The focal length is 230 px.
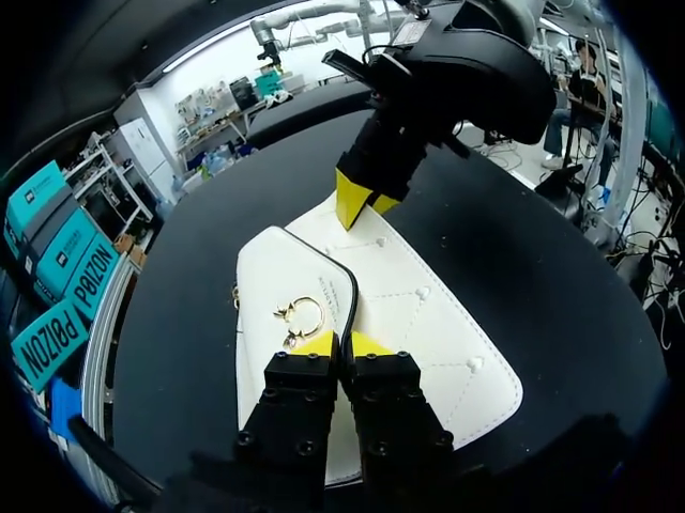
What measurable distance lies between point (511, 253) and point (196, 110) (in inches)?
220.12

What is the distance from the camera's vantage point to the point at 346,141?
0.426 metres

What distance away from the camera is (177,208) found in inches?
21.71

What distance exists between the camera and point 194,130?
144.76 inches

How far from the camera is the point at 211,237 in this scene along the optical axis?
1.100ft

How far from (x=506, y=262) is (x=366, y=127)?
0.516ft

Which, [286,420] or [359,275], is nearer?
[286,420]

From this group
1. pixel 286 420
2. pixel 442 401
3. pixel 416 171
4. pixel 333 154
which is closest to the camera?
pixel 286 420

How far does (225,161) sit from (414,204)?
3.942 m

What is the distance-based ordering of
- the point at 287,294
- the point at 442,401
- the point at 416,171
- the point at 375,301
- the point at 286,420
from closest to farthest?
the point at 286,420 → the point at 442,401 → the point at 375,301 → the point at 287,294 → the point at 416,171

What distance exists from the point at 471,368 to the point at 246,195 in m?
0.431

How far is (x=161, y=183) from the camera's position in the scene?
304.6 cm

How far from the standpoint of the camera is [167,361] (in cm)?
19.0

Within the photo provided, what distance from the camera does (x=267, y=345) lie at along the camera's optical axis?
0.130 m

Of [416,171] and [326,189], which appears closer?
[416,171]

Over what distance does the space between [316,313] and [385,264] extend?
5.0 centimetres

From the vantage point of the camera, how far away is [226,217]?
36.4 centimetres

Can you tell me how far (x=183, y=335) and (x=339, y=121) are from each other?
0.612 meters

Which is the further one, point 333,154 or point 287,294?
point 333,154

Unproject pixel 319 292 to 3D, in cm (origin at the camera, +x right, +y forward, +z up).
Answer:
(-1.4, 13.7, -2.3)

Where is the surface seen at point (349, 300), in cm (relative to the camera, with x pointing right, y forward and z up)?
(0.4, 12.5, -2.6)

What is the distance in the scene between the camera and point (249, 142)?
0.898 meters

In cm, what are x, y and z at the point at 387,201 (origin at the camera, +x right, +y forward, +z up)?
(3.5, 16.6, 4.0)
